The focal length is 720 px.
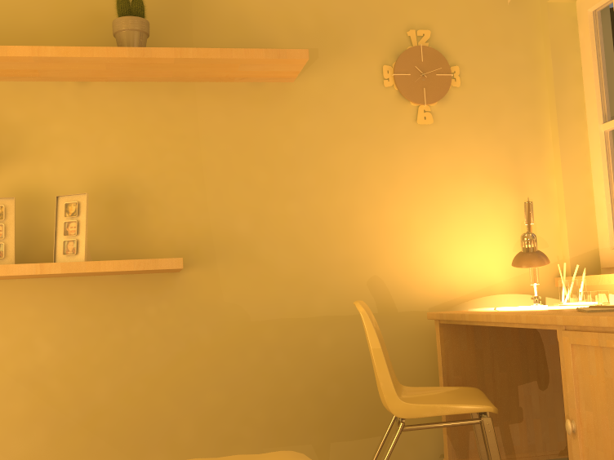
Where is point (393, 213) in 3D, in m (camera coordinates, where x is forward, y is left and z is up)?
(3.17, -0.37, 0.07)

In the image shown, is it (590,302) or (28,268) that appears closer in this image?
(28,268)

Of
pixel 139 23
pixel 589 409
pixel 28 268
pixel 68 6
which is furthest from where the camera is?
pixel 68 6

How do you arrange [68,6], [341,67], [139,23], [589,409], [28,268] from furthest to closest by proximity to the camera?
[341,67] > [68,6] > [139,23] > [28,268] > [589,409]

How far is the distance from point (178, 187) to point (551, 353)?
1.70 metres

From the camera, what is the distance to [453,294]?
10.5 feet

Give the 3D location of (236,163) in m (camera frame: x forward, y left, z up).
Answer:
(3.04, 0.30, 0.28)

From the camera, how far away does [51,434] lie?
2.76 m

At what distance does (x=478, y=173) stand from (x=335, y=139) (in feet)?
2.18

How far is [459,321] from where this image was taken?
2.80 metres

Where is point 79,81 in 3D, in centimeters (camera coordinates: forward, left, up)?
(293, 93, 61)

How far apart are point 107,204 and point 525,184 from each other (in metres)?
1.84

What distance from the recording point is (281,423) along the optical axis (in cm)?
297

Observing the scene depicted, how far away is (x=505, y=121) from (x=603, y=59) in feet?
1.58

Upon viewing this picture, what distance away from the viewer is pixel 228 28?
3.09 meters

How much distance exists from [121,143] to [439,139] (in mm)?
1388

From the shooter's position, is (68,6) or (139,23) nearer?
(139,23)

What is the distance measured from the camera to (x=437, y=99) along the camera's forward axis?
3.25 metres

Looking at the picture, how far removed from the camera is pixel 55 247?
2.68 meters

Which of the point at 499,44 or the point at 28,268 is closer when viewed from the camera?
the point at 28,268

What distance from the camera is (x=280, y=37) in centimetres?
314

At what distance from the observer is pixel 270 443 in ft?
9.67

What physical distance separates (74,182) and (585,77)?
2288mm
